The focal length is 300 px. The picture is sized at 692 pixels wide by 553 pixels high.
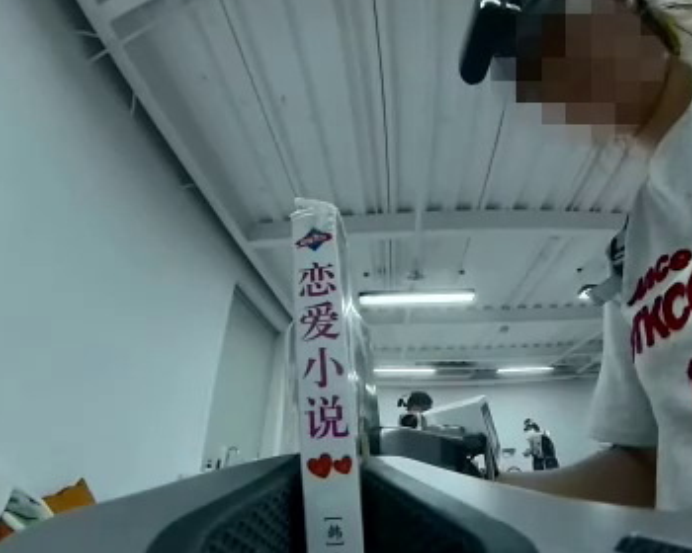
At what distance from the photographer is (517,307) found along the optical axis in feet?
12.044

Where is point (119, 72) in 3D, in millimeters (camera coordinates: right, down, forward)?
(-1311, -1257, 1357)

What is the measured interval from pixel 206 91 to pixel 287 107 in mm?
529

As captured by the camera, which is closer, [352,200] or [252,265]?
[352,200]

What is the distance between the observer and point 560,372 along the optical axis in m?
4.245

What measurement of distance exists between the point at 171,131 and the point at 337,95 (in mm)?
1046

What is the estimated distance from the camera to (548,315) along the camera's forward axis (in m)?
3.498

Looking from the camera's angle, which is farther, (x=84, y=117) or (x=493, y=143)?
(x=493, y=143)

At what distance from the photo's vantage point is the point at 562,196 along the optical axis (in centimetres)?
209.5

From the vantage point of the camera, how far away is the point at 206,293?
89.18 inches

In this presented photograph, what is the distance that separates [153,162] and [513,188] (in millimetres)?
2554

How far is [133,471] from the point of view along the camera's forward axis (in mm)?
1271

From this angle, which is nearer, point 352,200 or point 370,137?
point 370,137

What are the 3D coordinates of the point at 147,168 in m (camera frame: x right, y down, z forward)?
(-1.246, -0.713, 1.665)

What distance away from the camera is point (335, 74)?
62.89 inches

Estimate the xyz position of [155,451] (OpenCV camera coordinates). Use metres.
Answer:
(-1.188, 1.066, 1.473)

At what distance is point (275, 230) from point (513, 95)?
81.31 inches

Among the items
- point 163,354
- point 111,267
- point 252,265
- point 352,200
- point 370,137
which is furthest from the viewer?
point 252,265

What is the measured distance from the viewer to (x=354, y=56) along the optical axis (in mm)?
1506

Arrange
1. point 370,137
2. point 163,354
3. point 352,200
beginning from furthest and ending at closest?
point 352,200 > point 370,137 > point 163,354

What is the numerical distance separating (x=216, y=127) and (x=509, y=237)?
8.475 ft

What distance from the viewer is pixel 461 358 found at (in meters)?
4.614

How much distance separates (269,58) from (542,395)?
219.67 inches
